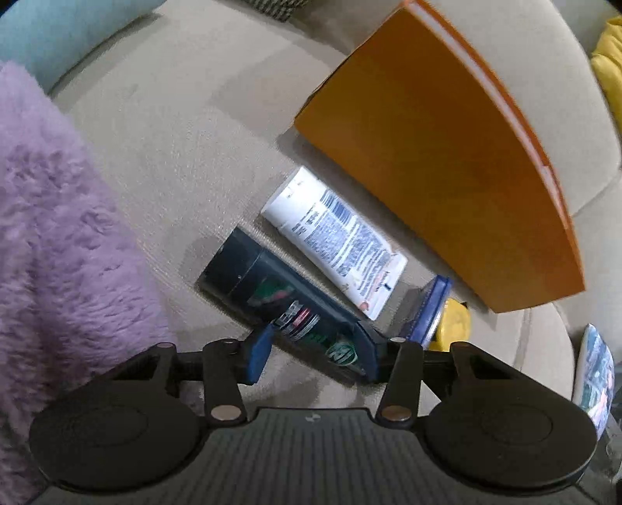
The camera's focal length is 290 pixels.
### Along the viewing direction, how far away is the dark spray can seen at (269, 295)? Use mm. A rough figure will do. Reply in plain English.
The z-distance from the camera to the dark spray can seen at (269, 295) is 135 millimeters.

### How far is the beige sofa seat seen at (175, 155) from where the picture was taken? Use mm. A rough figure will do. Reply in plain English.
The estimated depth of the beige sofa seat seen at (175, 155) from the camera is 150 millimeters.

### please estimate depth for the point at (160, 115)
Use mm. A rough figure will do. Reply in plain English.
In this image, the depth of the point at (160, 115) is roughly 147 millimeters.

